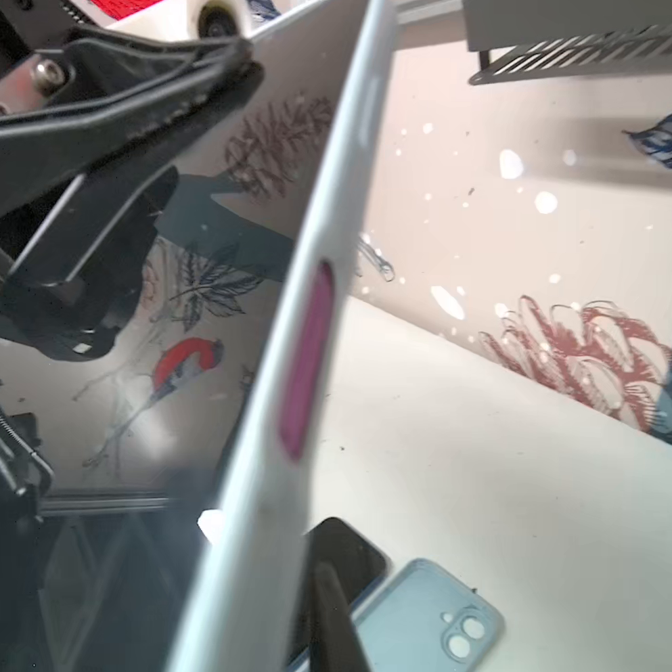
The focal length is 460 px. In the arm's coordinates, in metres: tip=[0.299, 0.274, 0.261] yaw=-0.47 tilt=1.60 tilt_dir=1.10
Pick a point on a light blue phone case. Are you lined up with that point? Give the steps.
Light blue phone case: pixel (422, 640)
Where the gripper would land if lowered vertically: below the image
Offset right in the image ≈ 0.075 m
Offset up in the image ≈ 0.141 m
Image right, in the arm's axes = (cos(yaw), sin(yaw)) = (cos(-0.47), sin(-0.47)) = (0.892, -0.453)
Image up, in the arm's axes = (-sin(yaw), cos(yaw)) = (0.453, 0.892)
Move = offset right × image right + offset up × image up = 0.075 × (0.892, -0.453) + 0.141 × (0.453, 0.892) = (0.131, 0.092) m
Target = tip + move = (0.299, 0.274) + (0.131, 0.092) = (0.430, 0.366) m
Distance to move = √(0.131² + 0.092²) = 0.160 m
Lined up (within 0.02 m)? 0.160 ≥ 0.02, so no
